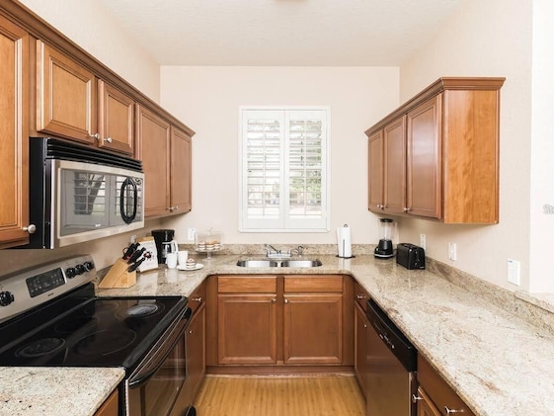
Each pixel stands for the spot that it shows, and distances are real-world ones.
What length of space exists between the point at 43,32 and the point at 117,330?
1.24m

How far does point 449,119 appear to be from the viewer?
173 cm

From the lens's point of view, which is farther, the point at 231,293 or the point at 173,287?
the point at 231,293

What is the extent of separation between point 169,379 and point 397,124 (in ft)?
7.20

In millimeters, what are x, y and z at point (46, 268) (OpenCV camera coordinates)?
(-1114, 292, 1559)

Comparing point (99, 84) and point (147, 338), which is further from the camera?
point (99, 84)

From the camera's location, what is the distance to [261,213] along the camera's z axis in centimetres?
321

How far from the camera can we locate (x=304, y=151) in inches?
126

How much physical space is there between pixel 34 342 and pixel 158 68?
8.73ft

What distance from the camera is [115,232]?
1.56m

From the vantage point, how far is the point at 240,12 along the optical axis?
7.39 ft

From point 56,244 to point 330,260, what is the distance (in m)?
2.24

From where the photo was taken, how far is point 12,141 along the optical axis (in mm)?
1071

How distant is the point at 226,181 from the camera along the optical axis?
3217mm

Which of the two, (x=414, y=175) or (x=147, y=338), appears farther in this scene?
(x=414, y=175)

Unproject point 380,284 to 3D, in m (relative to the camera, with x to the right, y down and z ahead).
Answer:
(0.68, 0.50, 2.12)

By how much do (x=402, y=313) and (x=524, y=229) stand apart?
0.71 metres

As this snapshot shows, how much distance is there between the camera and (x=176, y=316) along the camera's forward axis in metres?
1.65

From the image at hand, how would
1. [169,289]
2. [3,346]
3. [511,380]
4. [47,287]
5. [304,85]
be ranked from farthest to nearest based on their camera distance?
[304,85]
[169,289]
[47,287]
[3,346]
[511,380]

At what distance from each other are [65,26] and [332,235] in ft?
8.45

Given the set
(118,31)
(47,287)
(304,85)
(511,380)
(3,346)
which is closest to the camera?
(511,380)

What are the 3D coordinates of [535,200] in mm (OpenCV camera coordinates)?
(1209, -37, 1502)

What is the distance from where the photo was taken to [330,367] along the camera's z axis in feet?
8.70
